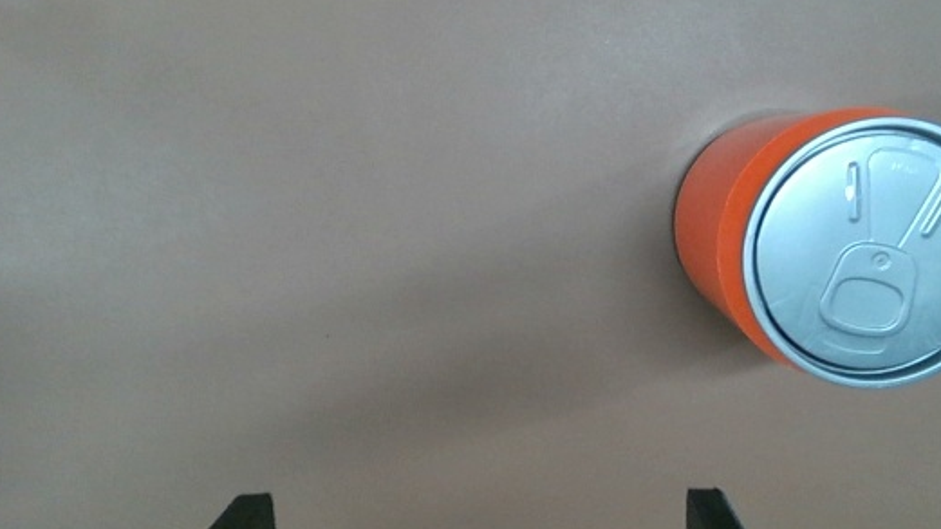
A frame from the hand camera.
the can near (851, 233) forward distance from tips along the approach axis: 0.27 m
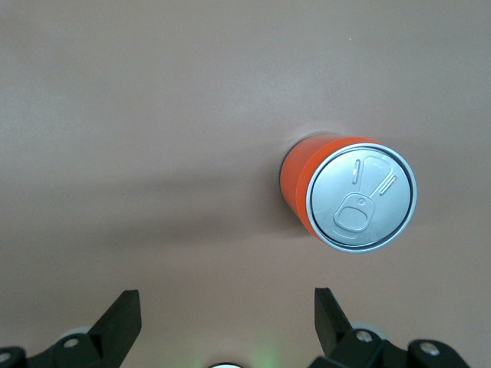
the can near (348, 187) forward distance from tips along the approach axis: 0.28 m
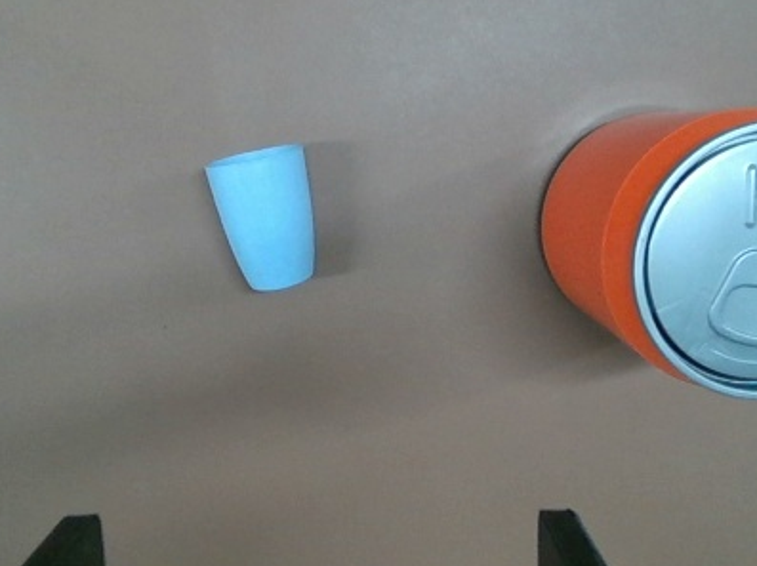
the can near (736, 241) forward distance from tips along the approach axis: 0.28 m
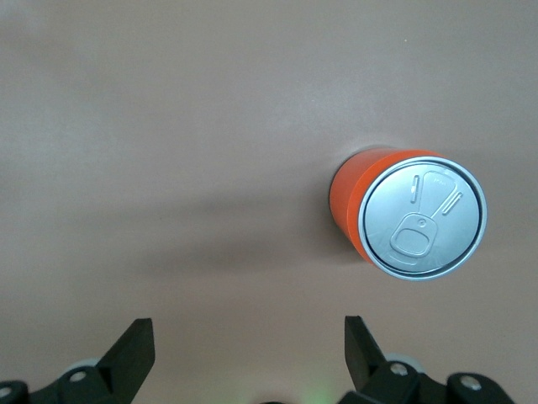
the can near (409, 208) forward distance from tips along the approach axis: 0.27 m
